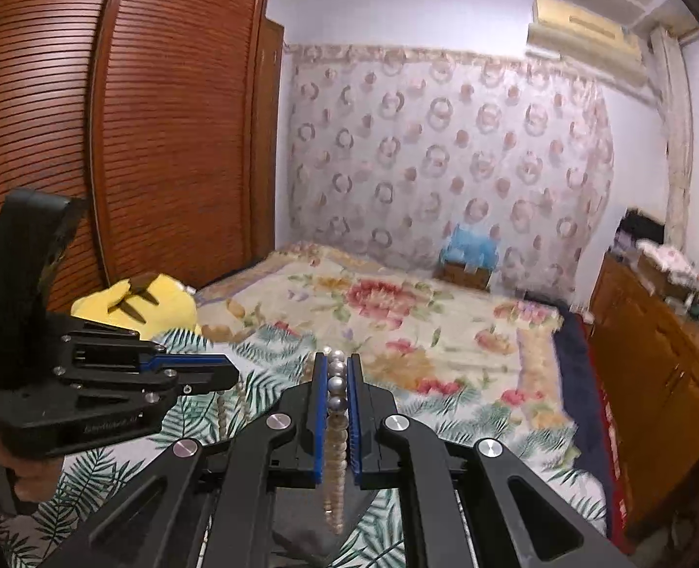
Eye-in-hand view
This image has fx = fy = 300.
Give the depth of point <400, 79> relative to the camera. Answer in centimeters. Answer: 164.0
What distance is point <456, 115> from the camera at, in centimeters? Answer: 161.9
how far away is point <490, 335> from the camera in this shot
Answer in centimeters. Answer: 99.8
Is point <166, 102> farther from the camera than point <372, 466>, or is it the other way around? Answer: point <166, 102>
